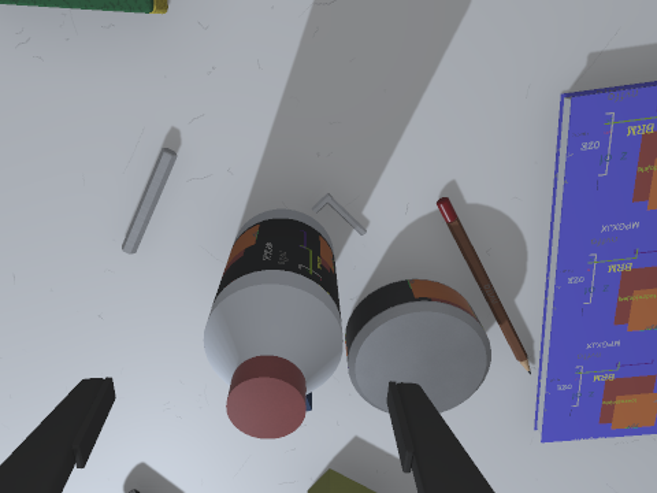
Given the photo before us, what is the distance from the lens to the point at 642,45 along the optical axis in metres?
0.26

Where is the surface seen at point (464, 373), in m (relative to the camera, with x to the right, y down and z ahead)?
(0.080, 0.075, 0.300)

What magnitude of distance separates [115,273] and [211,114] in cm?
12.0

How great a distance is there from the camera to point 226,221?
0.957 feet

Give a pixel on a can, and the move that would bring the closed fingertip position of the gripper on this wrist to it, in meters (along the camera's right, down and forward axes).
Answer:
[416,344], offset (0.072, 0.017, 0.155)

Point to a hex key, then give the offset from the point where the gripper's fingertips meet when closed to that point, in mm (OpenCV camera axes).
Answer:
(340, 211), offset (28, -60, 152)

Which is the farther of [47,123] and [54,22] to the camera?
[47,123]

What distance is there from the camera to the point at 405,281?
1.002 ft

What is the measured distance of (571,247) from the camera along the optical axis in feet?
0.96

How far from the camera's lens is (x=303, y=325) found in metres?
0.20

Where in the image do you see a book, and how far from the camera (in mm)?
(627, 256), 297 mm

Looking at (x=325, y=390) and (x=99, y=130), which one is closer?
(x=99, y=130)

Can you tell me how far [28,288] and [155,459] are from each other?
0.16 m

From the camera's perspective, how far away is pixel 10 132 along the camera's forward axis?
26.5 cm

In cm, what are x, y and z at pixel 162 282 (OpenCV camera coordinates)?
(-10.6, 2.3, 30.7)

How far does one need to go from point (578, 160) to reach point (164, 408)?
12.14 inches

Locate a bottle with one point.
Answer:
[275,322]

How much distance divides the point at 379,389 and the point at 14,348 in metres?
0.25

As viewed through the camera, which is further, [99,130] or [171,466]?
[171,466]

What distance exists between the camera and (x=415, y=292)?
0.29 metres

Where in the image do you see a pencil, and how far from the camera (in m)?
(482, 280), 0.306 m

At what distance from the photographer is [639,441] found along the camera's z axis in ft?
1.23
